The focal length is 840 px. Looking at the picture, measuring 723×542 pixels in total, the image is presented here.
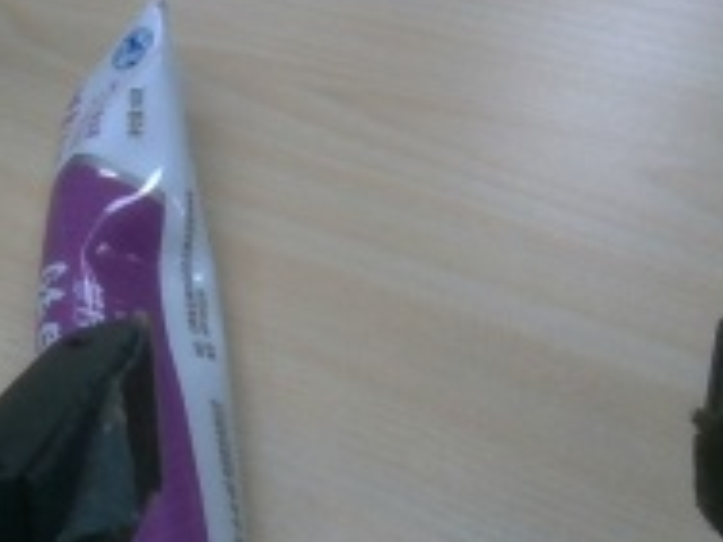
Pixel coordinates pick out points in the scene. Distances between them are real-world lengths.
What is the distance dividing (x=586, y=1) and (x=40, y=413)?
24.8 cm

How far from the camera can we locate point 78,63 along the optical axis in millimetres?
261

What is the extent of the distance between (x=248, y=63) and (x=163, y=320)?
0.122 metres

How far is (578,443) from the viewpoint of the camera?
0.167 meters

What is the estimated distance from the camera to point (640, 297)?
0.192m

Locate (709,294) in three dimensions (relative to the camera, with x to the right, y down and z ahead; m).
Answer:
(0.080, 0.005, 0.192)

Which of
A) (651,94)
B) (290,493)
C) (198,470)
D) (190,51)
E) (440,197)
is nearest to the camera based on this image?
(198,470)

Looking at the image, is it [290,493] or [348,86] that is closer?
[290,493]

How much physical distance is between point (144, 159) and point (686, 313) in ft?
0.412

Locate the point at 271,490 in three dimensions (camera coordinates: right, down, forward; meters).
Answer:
(-0.018, 0.043, 0.161)

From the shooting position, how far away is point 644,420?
0.558ft

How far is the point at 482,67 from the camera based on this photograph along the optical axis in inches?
10.00

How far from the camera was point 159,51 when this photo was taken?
8.06 inches

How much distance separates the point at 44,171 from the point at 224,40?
0.075 m

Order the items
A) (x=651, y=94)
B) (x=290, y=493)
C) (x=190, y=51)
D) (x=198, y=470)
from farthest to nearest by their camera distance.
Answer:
(x=190, y=51), (x=651, y=94), (x=290, y=493), (x=198, y=470)

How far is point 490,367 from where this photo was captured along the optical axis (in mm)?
180

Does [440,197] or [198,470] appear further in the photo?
[440,197]

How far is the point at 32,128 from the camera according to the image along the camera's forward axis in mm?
240

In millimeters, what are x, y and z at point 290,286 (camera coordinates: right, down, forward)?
(-17, 4, 197)

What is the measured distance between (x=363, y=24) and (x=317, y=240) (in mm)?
96

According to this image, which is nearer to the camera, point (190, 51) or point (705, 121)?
point (705, 121)

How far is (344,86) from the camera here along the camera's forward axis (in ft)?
0.817

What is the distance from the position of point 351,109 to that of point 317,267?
0.201 ft
